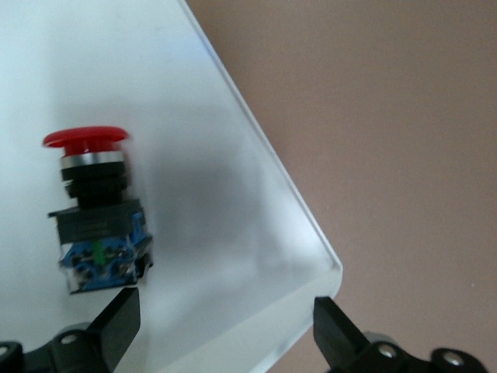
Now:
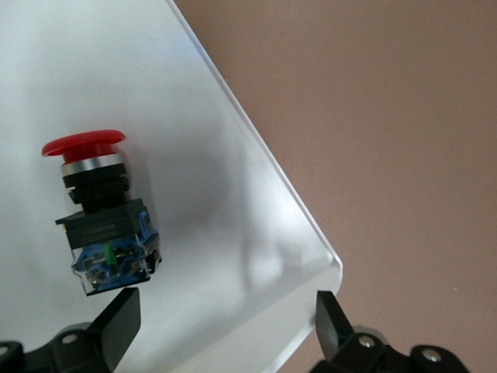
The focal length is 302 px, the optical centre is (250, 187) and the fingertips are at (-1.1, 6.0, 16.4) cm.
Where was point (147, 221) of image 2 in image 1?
[142, 223]
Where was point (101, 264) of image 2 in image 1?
[89, 263]
